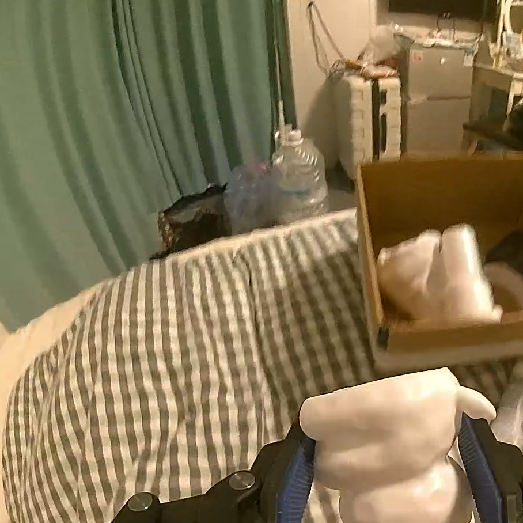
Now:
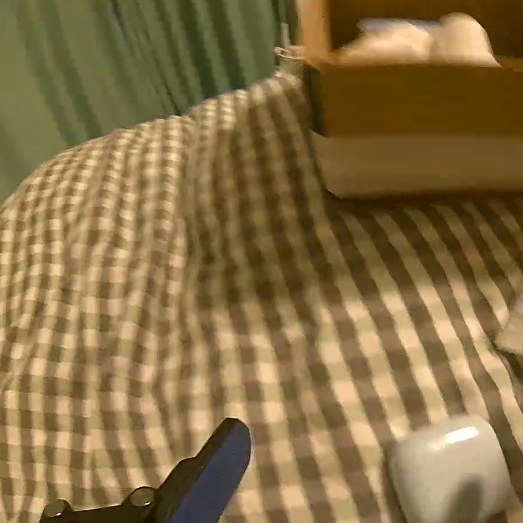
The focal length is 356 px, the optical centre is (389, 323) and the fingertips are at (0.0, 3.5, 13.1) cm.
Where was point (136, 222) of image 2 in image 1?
[232, 372]
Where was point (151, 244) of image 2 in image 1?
[251, 394]
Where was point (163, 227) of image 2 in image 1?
[256, 379]
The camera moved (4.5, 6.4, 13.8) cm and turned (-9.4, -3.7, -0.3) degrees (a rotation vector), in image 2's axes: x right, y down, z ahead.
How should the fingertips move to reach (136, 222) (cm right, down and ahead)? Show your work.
Same point in image 1: (232, 372)
Lens distortion: too large to triangulate
Estimated depth ≈ 19.5 cm
Right of the camera ≈ -17.6 cm
Down from the camera ≈ -7.0 cm
Offset = (right, down, depth) − fingertips = (-17.6, -7.0, 19.5) − (0.0, 3.5, 13.1) = (-17.6, -10.5, 6.4) cm
If I closed now, would that point be between the fingertips? no
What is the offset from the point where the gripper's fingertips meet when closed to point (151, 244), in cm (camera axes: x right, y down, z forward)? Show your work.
Same point in image 1: (251, 394)
Lens distortion: too large to triangulate
Estimated depth ≈ 18.9 cm
Right of the camera ≈ -15.4 cm
Down from the camera ≈ -5.1 cm
Offset = (right, down, depth) − fingertips = (-15.4, -5.1, 18.9) − (0.0, 3.5, 13.1) = (-15.4, -8.6, 5.8) cm
If I closed now, would that point be between the fingertips? no
